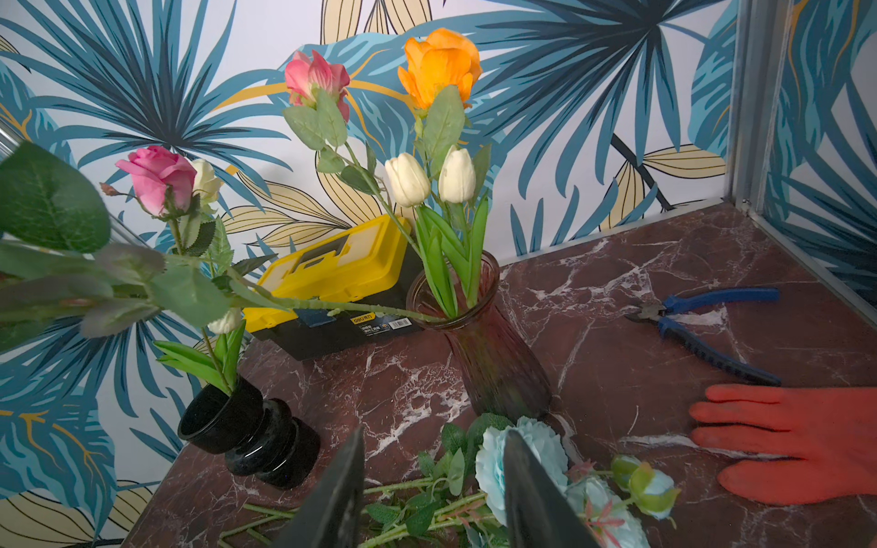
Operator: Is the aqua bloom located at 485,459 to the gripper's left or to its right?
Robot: Pretty sure it's right.
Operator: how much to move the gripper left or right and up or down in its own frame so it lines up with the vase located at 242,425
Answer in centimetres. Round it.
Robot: In gripper coordinates, pointing the fingers straight at the vase located at 242,425 calls for a shift of 26 centimetres left and 28 centimetres down.
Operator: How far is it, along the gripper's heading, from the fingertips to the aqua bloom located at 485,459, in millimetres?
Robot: About 96 millimetres, forward only.
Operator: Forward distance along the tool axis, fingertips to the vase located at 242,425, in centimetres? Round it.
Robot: 22 centimetres from the fingertips.
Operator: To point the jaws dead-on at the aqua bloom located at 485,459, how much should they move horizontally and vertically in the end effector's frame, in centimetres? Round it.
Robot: Move the gripper 4 centimetres right and 15 centimetres down.
